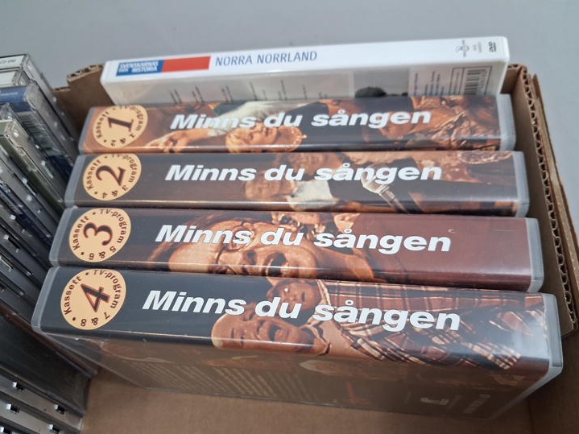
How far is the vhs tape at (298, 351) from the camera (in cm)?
24.8
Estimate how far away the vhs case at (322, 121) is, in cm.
29.1
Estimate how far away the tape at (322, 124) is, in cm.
29.1
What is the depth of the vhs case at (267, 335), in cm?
24.8
